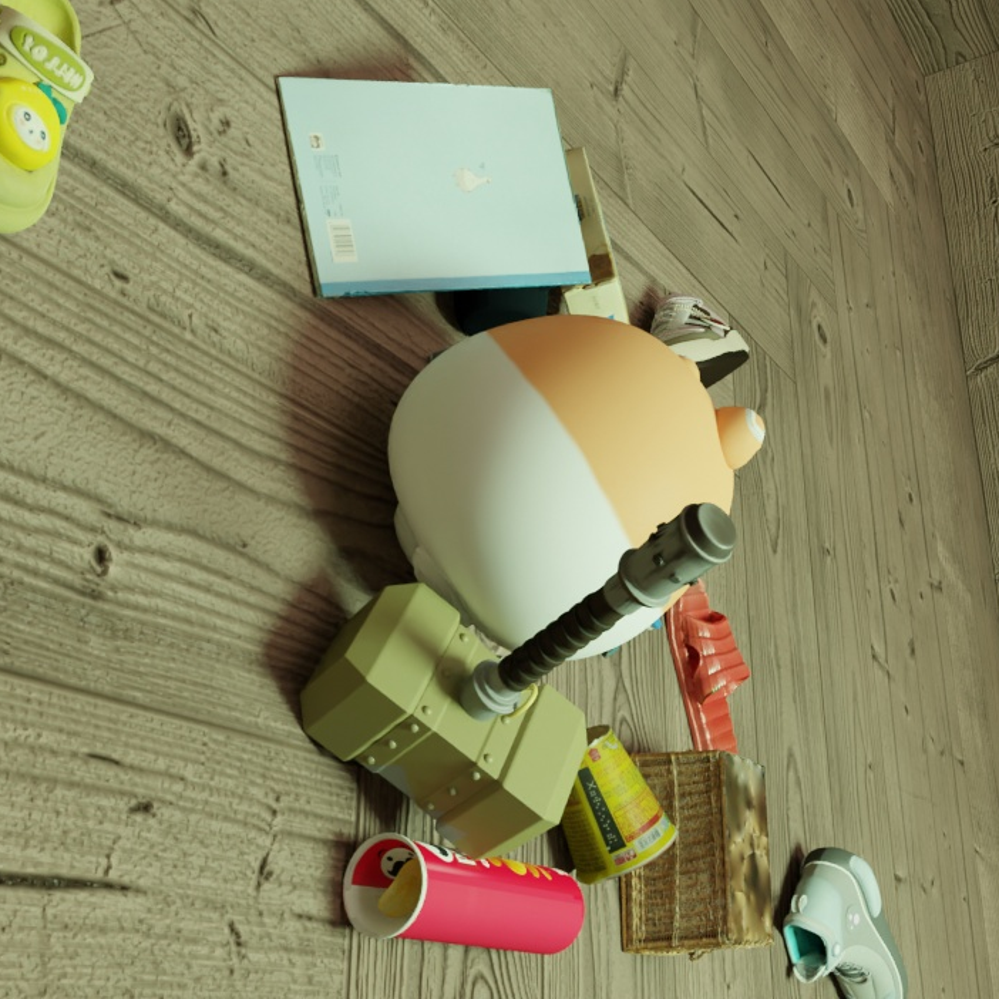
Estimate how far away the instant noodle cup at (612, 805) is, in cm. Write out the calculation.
Opposite edges: (589, 729), (665, 851)
Real size parallel to the image plane ≈ 12.7 cm
Size in pixels = √((665 - 589)² + (851 - 729)²) = 144 px
Focal length ≈ 1310 px
Depth = focal length · real size / size in pixels = 1310 · 12.7 / 144 = 115.5 cm
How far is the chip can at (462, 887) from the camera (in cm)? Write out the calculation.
Opposite edges: (342, 881), (584, 905)
Real size parallel to the image plane ≈ 18.1 cm
Size in pixels = √((584 - 342)² + (905 - 881)²) = 243 px
Depth = focal length · real size / size in pixels = 1310 · 18.1 / 243 = 97.6 cm
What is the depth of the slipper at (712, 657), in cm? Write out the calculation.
Opposite edges: (693, 585), (734, 753)
Real size parallel to the image plane ≈ 19.4 cm
Size in pixels = √((734 - 693)² + (753 - 585)²) = 173 px
Depth = focal length · real size / size in pixels = 1310 · 19.4 / 173 = 146.9 cm
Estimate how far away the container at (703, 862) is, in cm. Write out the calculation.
Opposite edges: (692, 750), (692, 956)
Real size parallel to the image plane ≈ 19.8 cm
Size in pixels = 956 - 750 = 206 px
Depth = focal length · real size / size in pixels = 1310 · 19.8 / 206 = 125.9 cm
